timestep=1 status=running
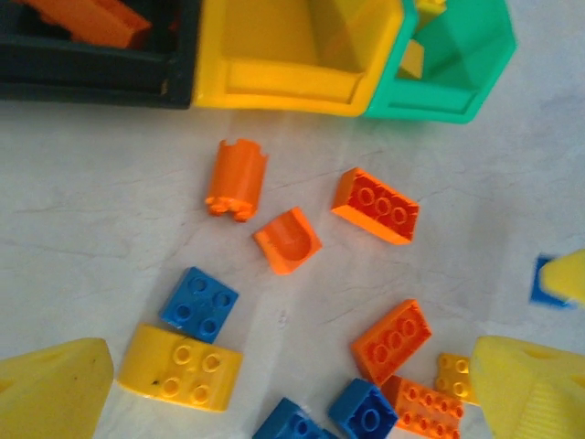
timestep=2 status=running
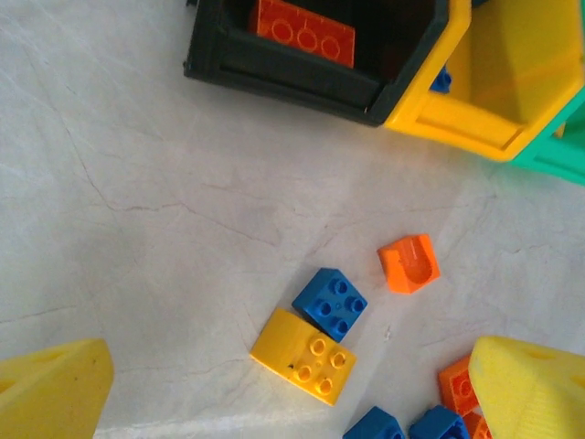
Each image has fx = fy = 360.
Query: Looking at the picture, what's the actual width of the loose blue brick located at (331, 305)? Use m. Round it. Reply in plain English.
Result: Side to side, the width of the loose blue brick located at (331, 305) is about 0.04 meters.
